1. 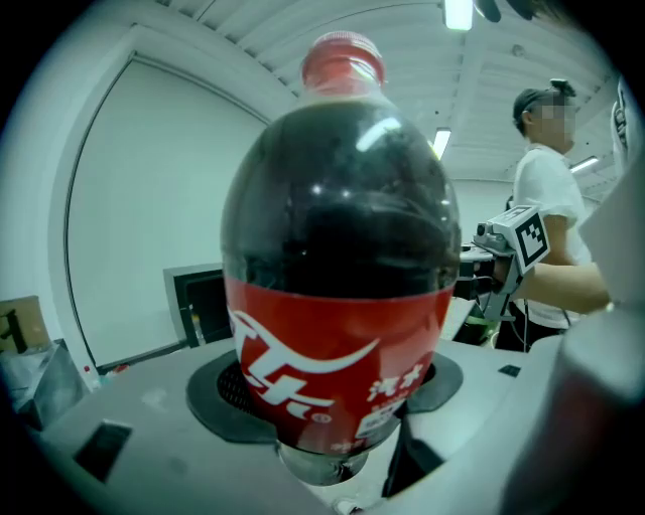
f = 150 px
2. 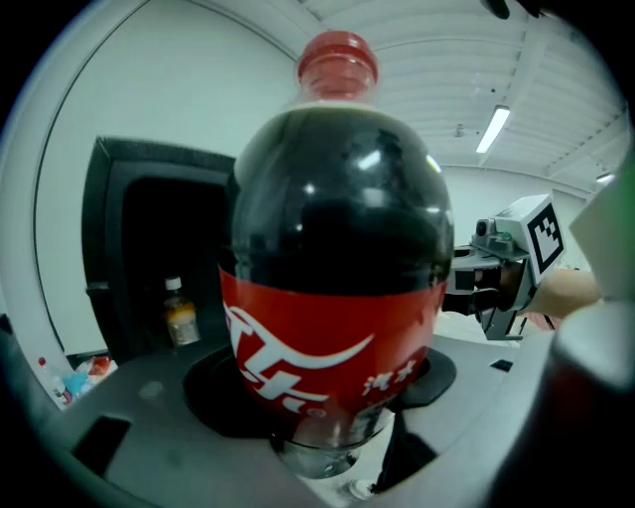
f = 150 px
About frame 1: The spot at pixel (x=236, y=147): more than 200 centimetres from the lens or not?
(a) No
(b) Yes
(a) No
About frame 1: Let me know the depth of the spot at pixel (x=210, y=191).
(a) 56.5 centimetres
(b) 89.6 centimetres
(b) 89.6 centimetres
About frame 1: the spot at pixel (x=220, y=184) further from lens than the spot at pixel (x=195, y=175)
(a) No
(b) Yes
(b) Yes
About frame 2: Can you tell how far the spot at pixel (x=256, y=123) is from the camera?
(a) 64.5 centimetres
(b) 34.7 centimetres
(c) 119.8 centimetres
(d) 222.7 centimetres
(a) 64.5 centimetres
